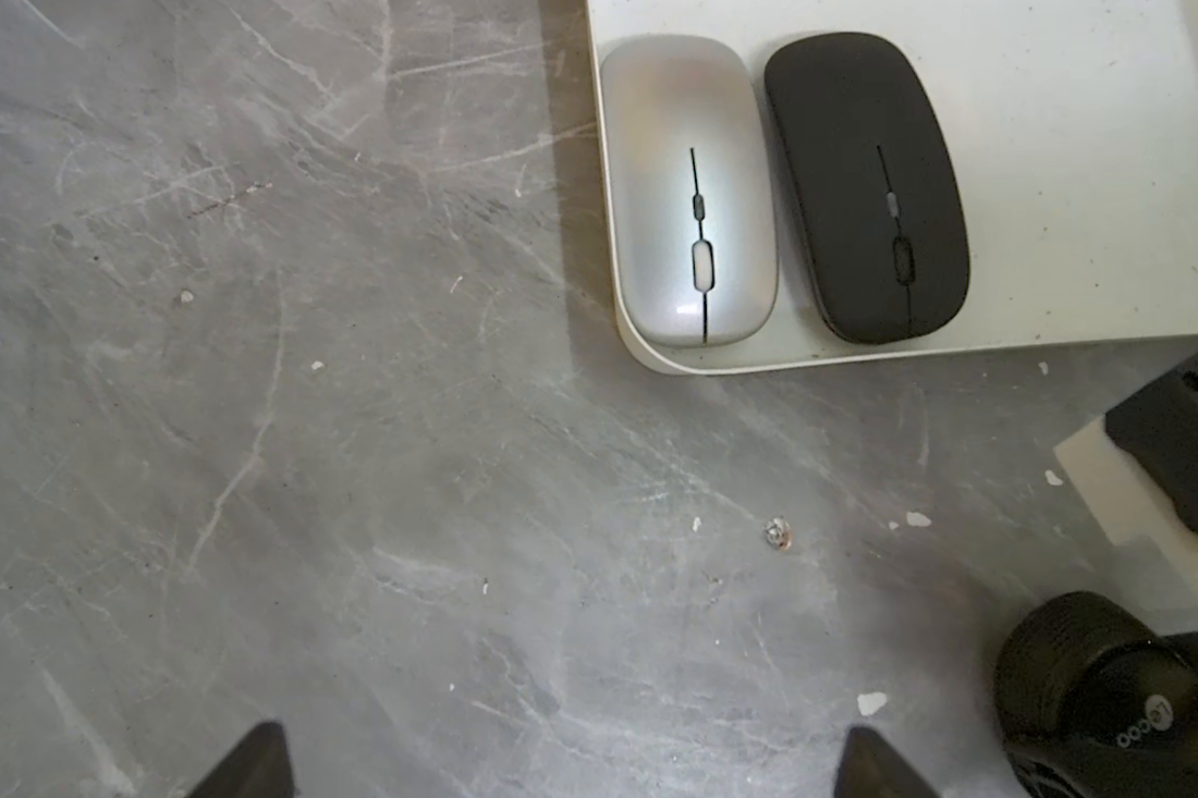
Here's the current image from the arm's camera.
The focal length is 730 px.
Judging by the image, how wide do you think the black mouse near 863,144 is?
That'd be about 57mm.

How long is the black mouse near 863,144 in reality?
Around 109mm long.

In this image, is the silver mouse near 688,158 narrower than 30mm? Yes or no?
No

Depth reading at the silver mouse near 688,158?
I'd estimate 249mm.

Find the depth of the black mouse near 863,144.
258mm from the camera.

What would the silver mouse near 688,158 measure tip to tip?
My estimate is 107mm.

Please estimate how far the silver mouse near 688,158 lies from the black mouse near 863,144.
Roughly 64mm in a straight line.

